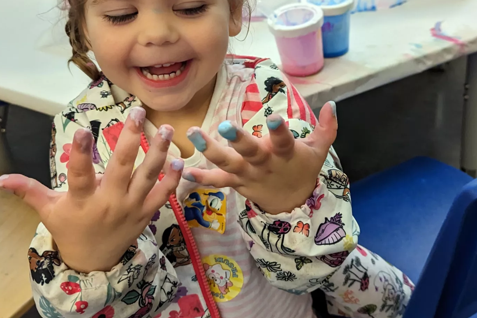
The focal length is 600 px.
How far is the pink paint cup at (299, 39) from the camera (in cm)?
109.8
